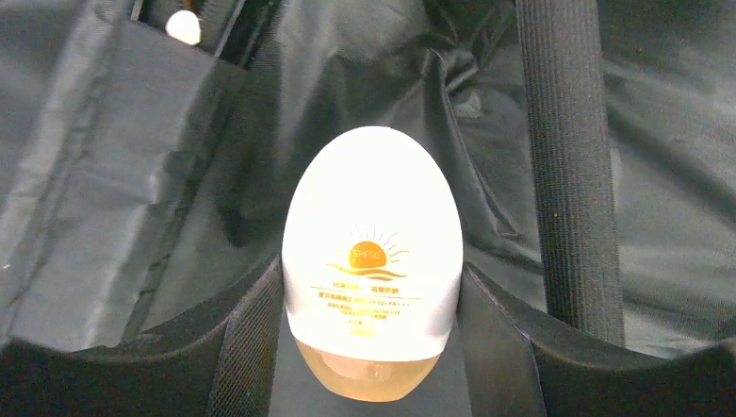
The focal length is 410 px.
### depth of the surface at (86, 92)
A) 57 millimetres
B) 88 millimetres
C) 137 millimetres
C) 137 millimetres

### depth of the surface at (185, 379)
A) 59 millimetres
B) 83 millimetres
A) 59 millimetres

### depth of the surface at (420, 87)
A) 95 millimetres
B) 161 millimetres
C) 273 millimetres
D) 463 millimetres
B) 161 millimetres

### depth of the surface at (534, 45)
A) 102 millimetres
B) 64 millimetres
C) 41 millimetres
A) 102 millimetres

### depth of the surface at (188, 155)
A) 137 millimetres
B) 202 millimetres
A) 137 millimetres

